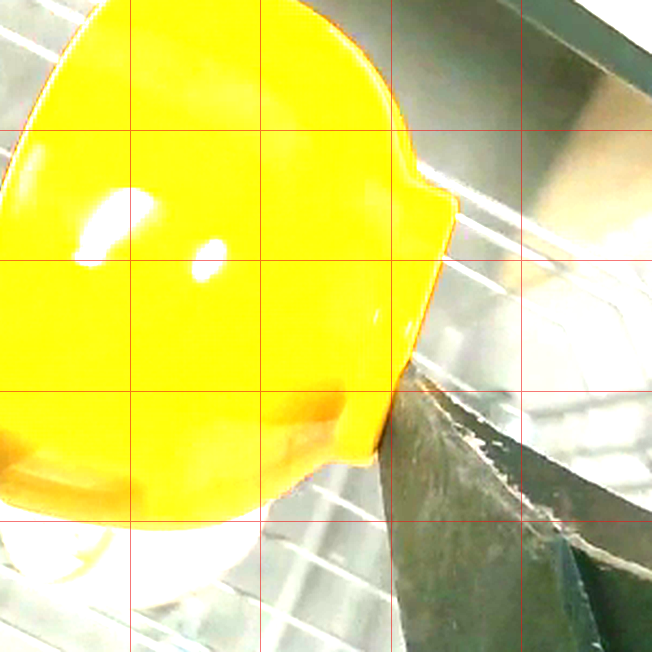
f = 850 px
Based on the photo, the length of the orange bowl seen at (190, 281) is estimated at 9.1 cm.
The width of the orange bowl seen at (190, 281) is 6.5 cm.
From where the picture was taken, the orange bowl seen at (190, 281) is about 11.6 cm away.
